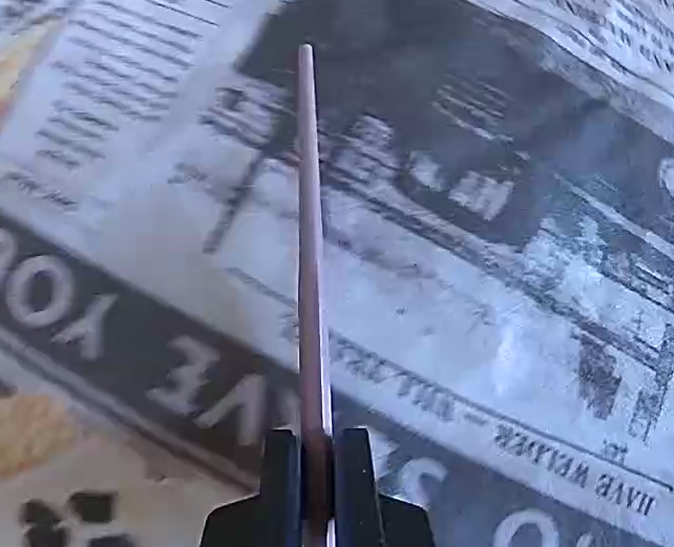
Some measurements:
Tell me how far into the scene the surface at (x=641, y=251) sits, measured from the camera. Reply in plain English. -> The camera is separated from the surface at (x=641, y=251) by 0.153 m.
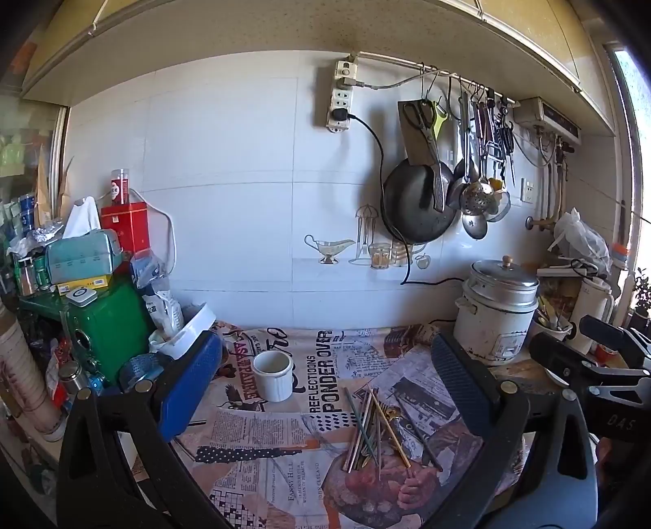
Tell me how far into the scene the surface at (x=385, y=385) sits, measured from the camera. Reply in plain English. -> The camera is separated from the surface at (x=385, y=385) by 0.564 m.
